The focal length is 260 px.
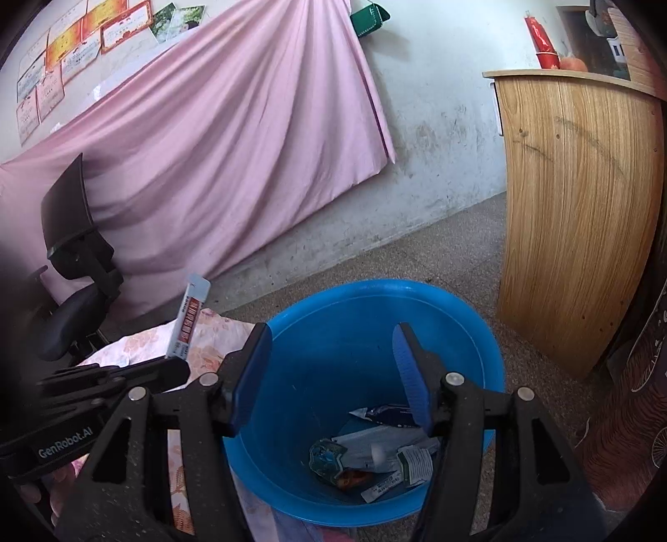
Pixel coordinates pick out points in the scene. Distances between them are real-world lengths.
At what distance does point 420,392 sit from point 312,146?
0.98 m

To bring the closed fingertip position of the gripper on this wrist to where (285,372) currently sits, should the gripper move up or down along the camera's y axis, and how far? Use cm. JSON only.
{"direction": "down", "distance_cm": 9.8}

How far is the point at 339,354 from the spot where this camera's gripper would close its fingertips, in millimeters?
229

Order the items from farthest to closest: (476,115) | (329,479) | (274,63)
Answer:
(476,115)
(274,63)
(329,479)

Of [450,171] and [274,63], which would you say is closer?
[274,63]

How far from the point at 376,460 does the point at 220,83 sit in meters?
1.18

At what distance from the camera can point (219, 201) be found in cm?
91.3

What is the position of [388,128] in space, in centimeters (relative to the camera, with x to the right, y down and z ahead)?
(27.6, -63.4, 104.6)

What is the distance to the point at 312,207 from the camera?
1.03 meters

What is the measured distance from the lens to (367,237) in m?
1.25

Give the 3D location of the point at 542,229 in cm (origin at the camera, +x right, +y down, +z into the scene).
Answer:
(48.4, -8.2, 42.8)

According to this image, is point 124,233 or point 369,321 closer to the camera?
point 369,321

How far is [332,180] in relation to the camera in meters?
1.01

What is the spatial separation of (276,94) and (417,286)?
35.84 inches

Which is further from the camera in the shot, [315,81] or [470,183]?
[470,183]

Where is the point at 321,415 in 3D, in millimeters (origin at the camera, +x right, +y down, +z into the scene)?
(-12, 237, 355)

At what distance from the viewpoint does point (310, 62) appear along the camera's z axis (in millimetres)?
768

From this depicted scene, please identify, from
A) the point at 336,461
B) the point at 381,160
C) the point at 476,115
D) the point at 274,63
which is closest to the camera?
the point at 336,461

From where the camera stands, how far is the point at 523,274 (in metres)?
0.53

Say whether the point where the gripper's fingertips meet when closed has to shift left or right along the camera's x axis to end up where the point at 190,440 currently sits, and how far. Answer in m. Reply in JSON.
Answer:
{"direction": "left", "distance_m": 0.037}

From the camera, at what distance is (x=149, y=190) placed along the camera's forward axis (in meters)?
0.79

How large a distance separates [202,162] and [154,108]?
0.32 meters

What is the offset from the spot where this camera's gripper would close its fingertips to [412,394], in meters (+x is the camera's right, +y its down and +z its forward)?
(0.029, 0.009, -0.050)

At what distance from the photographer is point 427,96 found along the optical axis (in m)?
1.02

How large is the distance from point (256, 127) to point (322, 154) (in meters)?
0.28

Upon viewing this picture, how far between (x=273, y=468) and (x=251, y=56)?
1141 millimetres

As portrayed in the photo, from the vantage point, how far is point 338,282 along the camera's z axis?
113.9 cm
